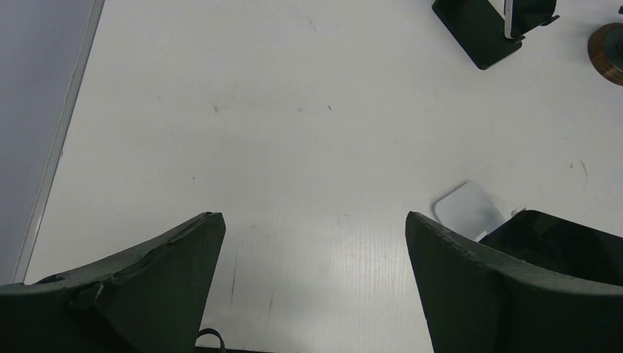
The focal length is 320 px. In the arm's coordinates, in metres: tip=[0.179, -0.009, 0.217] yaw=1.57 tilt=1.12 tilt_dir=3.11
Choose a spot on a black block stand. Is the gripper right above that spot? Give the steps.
Black block stand: at (470, 18)
Going straight down, the gripper lands at: (300, 242)
Offset right in the picture ≈ 0.219 m
Offset up in the picture ≈ 0.292 m
Picture right, in the arm's axes = (cos(yaw), sin(yaw)) = (cos(1.57), sin(1.57)) = (0.001, 1.000)
Picture up, in the arm's axes = (-sin(yaw), cos(yaw)) = (-1.000, 0.001)
Move = offset right × picture right + offset up × picture up = 0.219 × (0.001, 1.000) + 0.292 × (-1.000, 0.001) = (-0.292, 0.219) m
Goal = tip + move = (0.179, -0.009) + (-0.292, 0.219) = (-0.113, 0.210) m
Length of the move = √((-0.292)² + 0.219²) = 0.365 m
Lined up (within 0.02 m)? 0.365 ≥ 0.02, so no
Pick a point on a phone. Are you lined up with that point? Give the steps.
Phone: at (528, 20)
Going straight down, the gripper lands at: (300, 242)
Offset right in the picture ≈ 0.246 m
Offset up in the picture ≈ 0.239 m
Picture right, in the arm's axes = (cos(yaw), sin(yaw)) = (cos(1.57), sin(1.57)) = (0.001, 1.000)
Picture up, in the arm's axes = (-sin(yaw), cos(yaw)) = (-1.000, 0.001)
Move = offset right × picture right + offset up × picture up = 0.246 × (0.001, 1.000) + 0.239 × (-1.000, 0.001) = (-0.239, 0.246) m
Goal = tip + move = (0.179, -0.009) + (-0.239, 0.246) = (-0.060, 0.237) m
Length of the move = √((-0.239)² + 0.246²) = 0.343 m
Lined up (within 0.02 m)? 0.343 ≥ 0.02, so no
